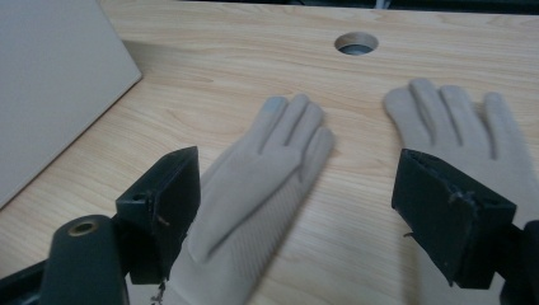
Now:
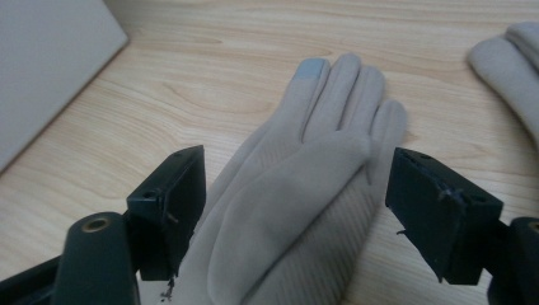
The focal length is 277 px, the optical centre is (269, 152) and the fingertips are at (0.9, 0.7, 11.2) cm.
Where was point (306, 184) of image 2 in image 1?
[257, 180]
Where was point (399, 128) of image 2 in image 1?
[326, 147]
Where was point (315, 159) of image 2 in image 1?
[265, 164]
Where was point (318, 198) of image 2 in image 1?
[264, 190]
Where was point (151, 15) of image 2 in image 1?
[161, 58]
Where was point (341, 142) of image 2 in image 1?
[283, 154]
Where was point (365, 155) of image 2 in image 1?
[297, 163]
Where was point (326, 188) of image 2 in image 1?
[270, 183]
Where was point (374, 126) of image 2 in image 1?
[309, 144]
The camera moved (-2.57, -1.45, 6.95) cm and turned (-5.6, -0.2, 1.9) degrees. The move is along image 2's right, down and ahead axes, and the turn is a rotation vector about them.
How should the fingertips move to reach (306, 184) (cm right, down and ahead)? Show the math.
In image 1: (257, 180)
Lens distortion: small
With the camera's turn undone = (257, 180) rotated by (5.6, 0.2, -1.9) degrees = (259, 153)
Parallax in x = 259 - 306 = -47 px
Pixels from centre = 259 - 269 = -10 px
Depth = (focal length * move right - pixels from centre * move ahead) / parallax = (277 * (-2.57) - (-10) * 6.95) / (-47) = (-711.89 - (-69.5)) / (-47) = -642.39 / (-47) = 13.7 cm
Right of the camera = (x - centre x) * depth / focal length = (306 - 269) * 13.7 / 277 = 1.8 cm
Down from the camera = (y - centre y) * depth / focal length = (184 - 152) * 13.7 / 277 = 1.6 cm
From the fingertips = (right, down, depth) - fingertips = (1.8, 1.6, 13.7) - (0.9, 0.7, 11.2) = (0.9, 0.9, 2.5) cm
Between the fingers? no
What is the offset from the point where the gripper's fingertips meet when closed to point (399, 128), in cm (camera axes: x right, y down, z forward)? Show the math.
In image 1: (326, 147)
Lens distortion: small
With the camera's turn undone = (326, 147) rotated by (5.6, 0.2, -1.9) degrees = (327, 118)
Parallax in x = 327 - 399 = -72 px
Pixels from centre = 327 - 269 = 58 px
Depth = (focal length * move right - pixels from centre * move ahead) / parallax = (277 * (-2.57) - 58 * 6.95) / (-72) = (-711.89 - 403.1) / (-72) = -1114.99 / (-72) = 15.5 cm
Right of the camera = (x - centre x) * depth / focal length = (399 - 269) * 15.5 / 277 = 7.3 cm
Down from the camera = (y - centre y) * depth / focal length = (128 - 152) * 15.5 / 277 = -1.3 cm
From the fingertips = (right, down, depth) - fingertips = (7.3, -1.3, 15.5) - (0.9, 0.7, 11.2) = (6.4, -2.0, 4.3) cm
Between the fingers? no
